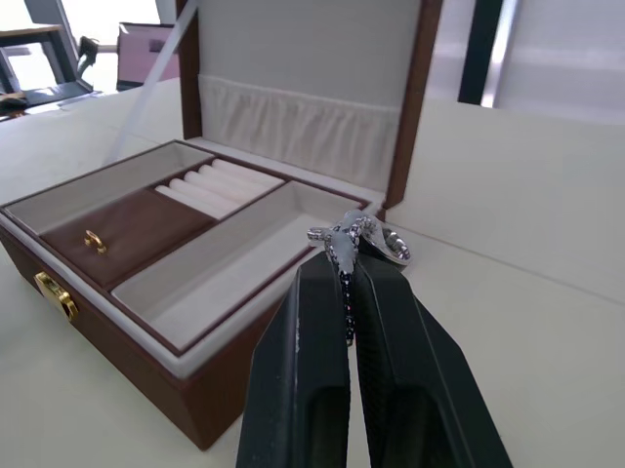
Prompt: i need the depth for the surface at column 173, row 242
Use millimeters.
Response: Its depth is about 226 millimeters.

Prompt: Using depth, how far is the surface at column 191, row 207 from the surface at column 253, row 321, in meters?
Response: 0.116 meters

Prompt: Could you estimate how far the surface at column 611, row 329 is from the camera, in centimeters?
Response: Roughly 23.0 centimeters from the viewpoint.

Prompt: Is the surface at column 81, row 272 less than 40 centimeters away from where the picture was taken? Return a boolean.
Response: True

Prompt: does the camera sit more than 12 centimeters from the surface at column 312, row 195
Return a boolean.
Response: True

